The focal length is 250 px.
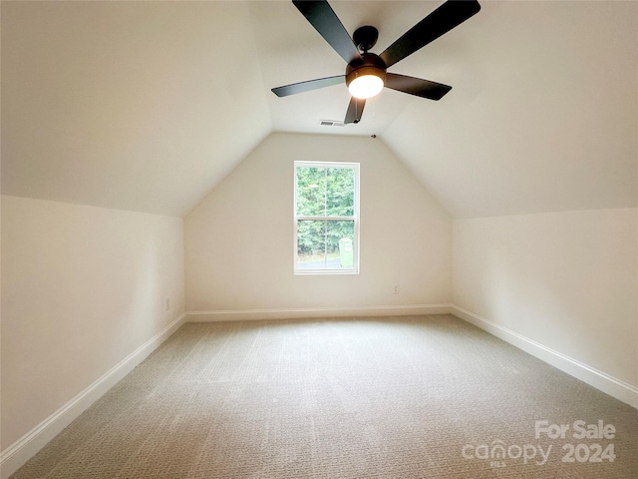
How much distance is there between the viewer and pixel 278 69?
6.40ft

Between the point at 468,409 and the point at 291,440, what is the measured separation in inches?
44.6

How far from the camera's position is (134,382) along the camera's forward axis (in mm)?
1918

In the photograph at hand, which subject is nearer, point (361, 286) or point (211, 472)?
point (211, 472)

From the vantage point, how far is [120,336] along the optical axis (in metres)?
1.98

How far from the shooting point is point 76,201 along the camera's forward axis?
157 centimetres

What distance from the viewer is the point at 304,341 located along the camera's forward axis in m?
2.62

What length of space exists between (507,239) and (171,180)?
3.37 meters

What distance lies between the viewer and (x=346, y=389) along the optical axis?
5.96ft

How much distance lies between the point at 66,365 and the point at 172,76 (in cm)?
183

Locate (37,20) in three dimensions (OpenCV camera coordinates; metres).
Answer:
(-0.94, -0.73, 0.84)

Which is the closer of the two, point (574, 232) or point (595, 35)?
point (595, 35)

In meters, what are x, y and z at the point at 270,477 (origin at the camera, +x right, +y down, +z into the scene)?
(-0.23, 1.11, 1.17)

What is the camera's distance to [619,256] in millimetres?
1723

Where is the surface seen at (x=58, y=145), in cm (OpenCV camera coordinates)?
(-126, -45, 121)

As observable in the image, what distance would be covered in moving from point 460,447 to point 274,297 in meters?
2.39

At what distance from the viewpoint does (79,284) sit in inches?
63.1

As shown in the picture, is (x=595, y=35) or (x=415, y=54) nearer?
(x=595, y=35)

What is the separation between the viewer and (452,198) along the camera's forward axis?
312cm

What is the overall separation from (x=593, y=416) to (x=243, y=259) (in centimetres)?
326

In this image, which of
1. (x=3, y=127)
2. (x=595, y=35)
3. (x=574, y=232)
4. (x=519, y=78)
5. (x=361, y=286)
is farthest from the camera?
(x=361, y=286)

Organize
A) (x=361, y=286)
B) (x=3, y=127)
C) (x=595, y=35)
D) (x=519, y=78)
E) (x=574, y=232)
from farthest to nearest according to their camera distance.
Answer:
(x=361, y=286)
(x=574, y=232)
(x=519, y=78)
(x=595, y=35)
(x=3, y=127)

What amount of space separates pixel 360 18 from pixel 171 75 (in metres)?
1.16
